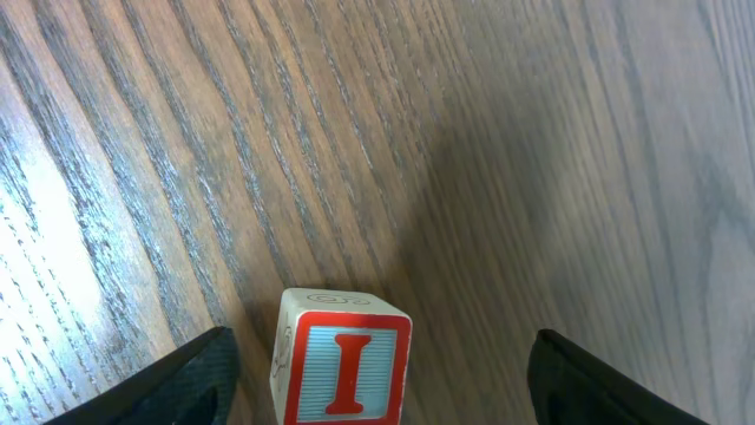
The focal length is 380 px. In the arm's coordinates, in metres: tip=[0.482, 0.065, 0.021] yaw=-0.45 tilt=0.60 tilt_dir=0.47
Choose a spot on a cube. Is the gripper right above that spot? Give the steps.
Cube: pixel (345, 332)
Going straight down, the gripper lands at: (376, 348)
Error right in the picture ~ -0.008 m
Error up in the picture ~ 0.005 m
Picture right, in the arm's axes = (cos(yaw), sin(yaw)) = (cos(-0.45), sin(-0.45)) = (0.900, -0.435)
Picture up, in the arm's axes = (-sin(yaw), cos(yaw)) = (0.435, 0.900)
Move = error right * picture right + error up * picture up = -0.008 * (0.900, -0.435) + 0.005 * (0.435, 0.900) = (-0.005, 0.008) m
New position = tip + move = (0.482, 0.065) + (-0.005, 0.008) = (0.477, 0.073) m
Length of the move = sqrt((-0.005)**2 + 0.008**2) = 0.009 m
Lined up (within 0.02 m)? 0.009 < 0.02, so yes
